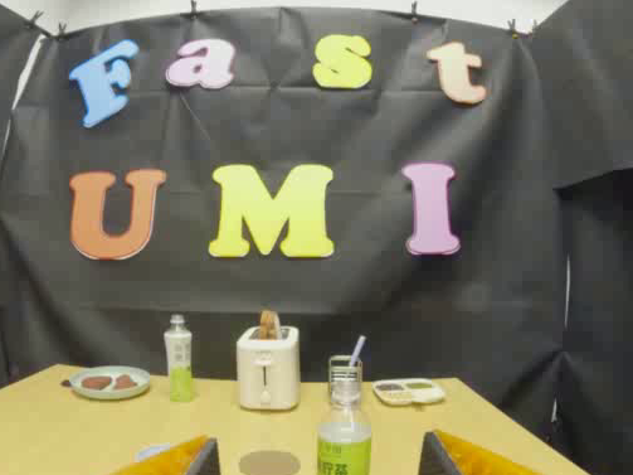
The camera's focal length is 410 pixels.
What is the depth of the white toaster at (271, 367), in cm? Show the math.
True size ≈ 12.7 cm
Edge pixels: (237, 367), (300, 367)
Size in the image = 300 − 237 = 63 px
Distance = focal length × true size ÷ size in the image = 410 × 12.7 ÷ 63 = 82.7 cm
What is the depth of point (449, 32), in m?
1.163
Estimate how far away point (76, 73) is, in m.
1.061
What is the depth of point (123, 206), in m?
1.088
